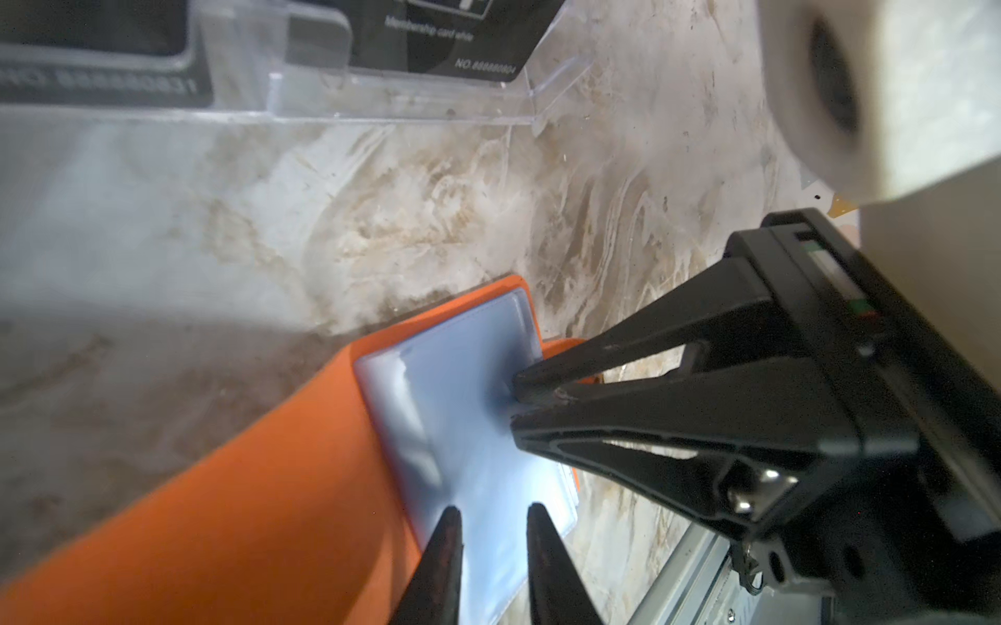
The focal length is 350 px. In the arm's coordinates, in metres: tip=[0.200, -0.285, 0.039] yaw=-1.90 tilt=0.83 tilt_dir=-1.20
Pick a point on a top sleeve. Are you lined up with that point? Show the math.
Top sleeve: pixel (460, 422)
Going straight down, the gripper lands at: (446, 503)
Gap right in the image ≈ 0.005 m
Gap up in the image ≈ 0.023 m
Image right, in the arm's axes = (cos(yaw), sin(yaw)) = (cos(-1.90), sin(-1.90)) = (-0.323, -0.946)
Image up, in the arm's axes = (-sin(yaw), cos(yaw)) = (0.946, -0.323)
Move = gap right · image right + gap up · image up = 0.005 · (-0.323, -0.946) + 0.023 · (0.946, -0.323) = (0.020, -0.012) m
Target = tip + move = (0.200, -0.285) + (0.020, -0.012) = (0.220, -0.297) m
Length of the move = √(0.020² + (-0.012)²) = 0.023 m
Lined up (within 0.02 m)? 0.023 ≥ 0.02, so no
